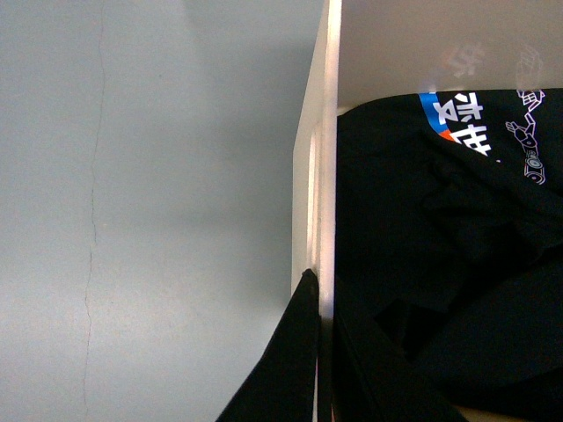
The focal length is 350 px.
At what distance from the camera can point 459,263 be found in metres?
0.27

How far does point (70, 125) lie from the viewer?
350 millimetres

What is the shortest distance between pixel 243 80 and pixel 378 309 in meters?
0.26

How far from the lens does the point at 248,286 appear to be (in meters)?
0.34

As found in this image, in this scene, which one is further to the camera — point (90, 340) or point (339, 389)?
point (90, 340)

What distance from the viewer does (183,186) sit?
1.139 ft

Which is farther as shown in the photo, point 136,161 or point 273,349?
point 136,161

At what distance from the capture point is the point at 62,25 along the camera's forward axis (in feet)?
1.18

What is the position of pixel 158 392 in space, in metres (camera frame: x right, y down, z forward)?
(-0.114, 0.164, 0.324)

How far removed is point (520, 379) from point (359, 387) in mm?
254

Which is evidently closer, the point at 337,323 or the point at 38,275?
the point at 337,323

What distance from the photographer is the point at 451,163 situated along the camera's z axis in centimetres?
28.2

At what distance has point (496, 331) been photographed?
254mm

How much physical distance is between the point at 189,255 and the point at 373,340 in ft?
0.95

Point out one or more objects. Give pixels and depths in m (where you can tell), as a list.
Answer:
- hamper (324, 158)
- black garment (422, 265): 0.271 m

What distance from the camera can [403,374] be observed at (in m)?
0.06

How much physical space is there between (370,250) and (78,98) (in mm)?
321

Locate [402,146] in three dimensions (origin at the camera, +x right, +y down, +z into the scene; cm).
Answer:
(9.9, -5.7, 28.5)
